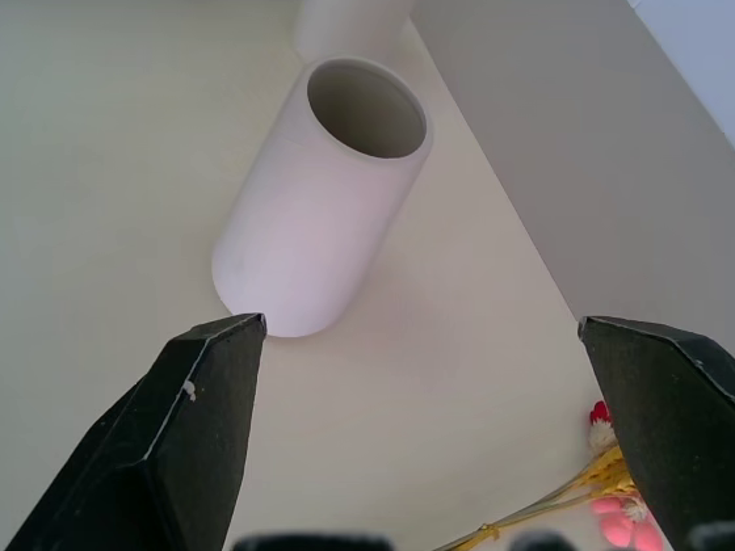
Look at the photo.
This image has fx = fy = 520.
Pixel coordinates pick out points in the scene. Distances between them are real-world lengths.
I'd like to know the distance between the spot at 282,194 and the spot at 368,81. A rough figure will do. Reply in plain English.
Around 2 inches, point to point.
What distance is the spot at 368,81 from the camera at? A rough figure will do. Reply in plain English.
Roughly 9 inches from the viewpoint.
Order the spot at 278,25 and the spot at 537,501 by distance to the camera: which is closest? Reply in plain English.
Closer: the spot at 537,501
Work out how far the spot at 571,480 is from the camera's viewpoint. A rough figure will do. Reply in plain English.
That's 13 inches.
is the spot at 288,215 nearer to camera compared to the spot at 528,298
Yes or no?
Yes
